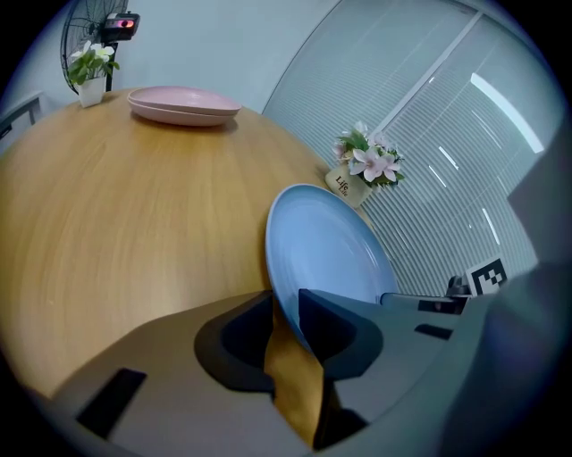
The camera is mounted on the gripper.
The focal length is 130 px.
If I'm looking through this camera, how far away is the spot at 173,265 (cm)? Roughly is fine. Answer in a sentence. The z-distance from the camera to the spot at 173,265 is 8 cm.
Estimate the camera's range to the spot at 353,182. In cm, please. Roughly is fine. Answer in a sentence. The spot at 353,182 lies at roughly 30 cm from the camera.
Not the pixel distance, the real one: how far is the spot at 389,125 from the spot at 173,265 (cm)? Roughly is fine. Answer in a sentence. Between the spot at 389,125 and the spot at 173,265, the distance is 90 cm.
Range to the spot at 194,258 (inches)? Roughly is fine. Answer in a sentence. Along the camera's viewing axis, the spot at 194,258 is 4 in out.
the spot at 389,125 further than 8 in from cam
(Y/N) Y.
